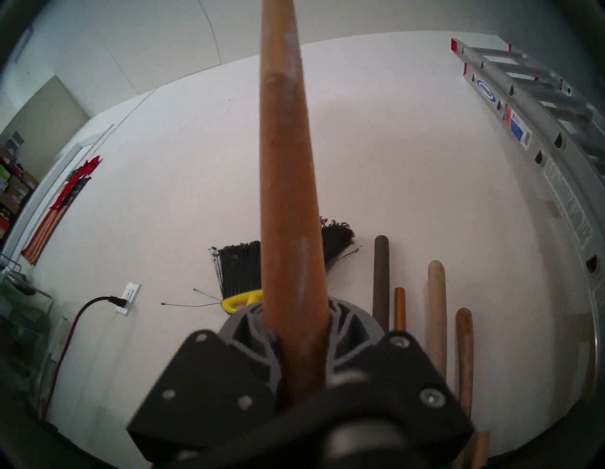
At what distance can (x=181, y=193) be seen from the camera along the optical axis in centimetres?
94.0

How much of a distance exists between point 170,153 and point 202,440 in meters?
1.385

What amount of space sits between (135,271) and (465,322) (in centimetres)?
98.4

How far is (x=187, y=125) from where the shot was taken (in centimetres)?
131.1

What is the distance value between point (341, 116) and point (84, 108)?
12.030 ft

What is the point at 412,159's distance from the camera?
71.0cm

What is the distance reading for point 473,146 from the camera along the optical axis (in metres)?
0.672

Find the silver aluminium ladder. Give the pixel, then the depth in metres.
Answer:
(486, 90), 0.682 metres

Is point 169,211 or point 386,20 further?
point 386,20

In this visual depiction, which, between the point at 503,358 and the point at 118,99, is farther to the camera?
the point at 118,99

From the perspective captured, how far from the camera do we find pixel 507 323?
0.402m

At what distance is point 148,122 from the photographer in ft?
5.183

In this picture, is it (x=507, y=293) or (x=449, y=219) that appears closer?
(x=507, y=293)

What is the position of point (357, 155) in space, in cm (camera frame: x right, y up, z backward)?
(20.1, 25.9, -78.5)

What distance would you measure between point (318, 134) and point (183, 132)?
864 mm

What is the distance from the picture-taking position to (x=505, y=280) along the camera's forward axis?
0.447m

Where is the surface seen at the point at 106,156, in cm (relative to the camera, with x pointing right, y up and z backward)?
(-143.4, 54.8, -149.8)

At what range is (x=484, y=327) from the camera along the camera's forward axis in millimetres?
415
